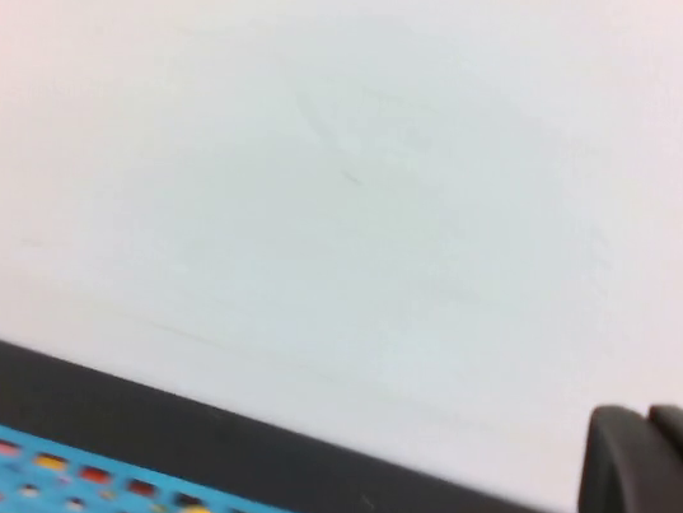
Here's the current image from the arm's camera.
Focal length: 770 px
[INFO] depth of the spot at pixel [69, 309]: 71 centimeters
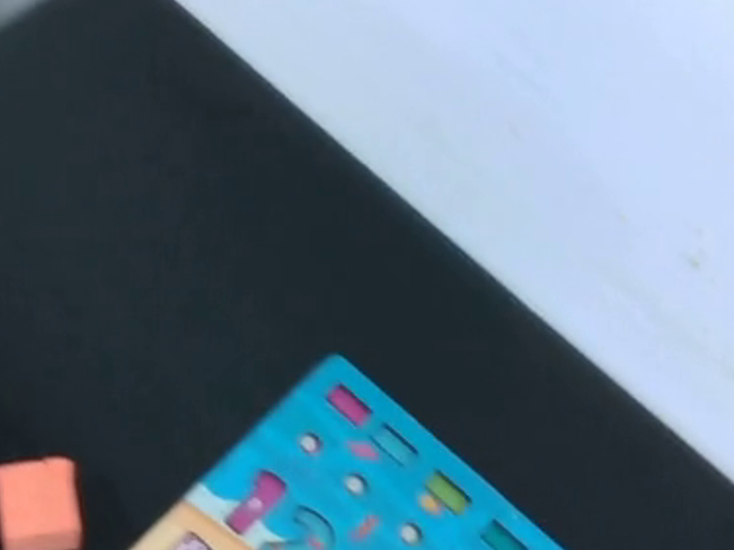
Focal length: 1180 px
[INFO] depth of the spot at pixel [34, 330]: 63 centimeters
